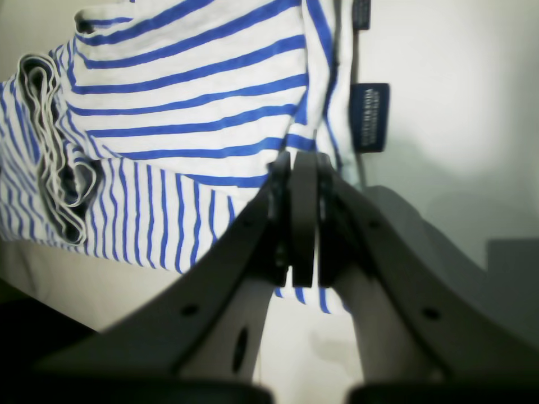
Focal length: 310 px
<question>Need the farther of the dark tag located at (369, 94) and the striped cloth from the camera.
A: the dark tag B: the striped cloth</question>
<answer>B</answer>
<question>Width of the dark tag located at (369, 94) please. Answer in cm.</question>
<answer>1.8 cm</answer>
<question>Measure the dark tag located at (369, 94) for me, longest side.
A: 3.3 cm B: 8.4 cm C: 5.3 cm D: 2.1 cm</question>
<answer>A</answer>
